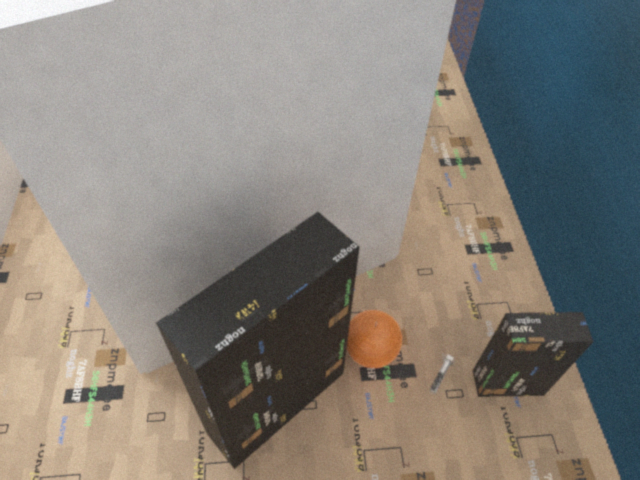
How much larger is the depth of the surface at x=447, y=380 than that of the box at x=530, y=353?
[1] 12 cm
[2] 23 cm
[1] 12 cm
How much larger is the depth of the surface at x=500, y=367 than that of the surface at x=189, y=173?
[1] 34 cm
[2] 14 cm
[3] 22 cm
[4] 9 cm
[2] 14 cm
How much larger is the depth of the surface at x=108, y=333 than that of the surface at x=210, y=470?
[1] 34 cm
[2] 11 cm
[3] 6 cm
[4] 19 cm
[2] 11 cm
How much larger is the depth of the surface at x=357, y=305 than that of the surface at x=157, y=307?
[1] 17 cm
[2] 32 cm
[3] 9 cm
[1] 17 cm
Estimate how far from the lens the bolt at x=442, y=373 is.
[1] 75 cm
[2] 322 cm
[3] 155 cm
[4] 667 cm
[1] 75 cm
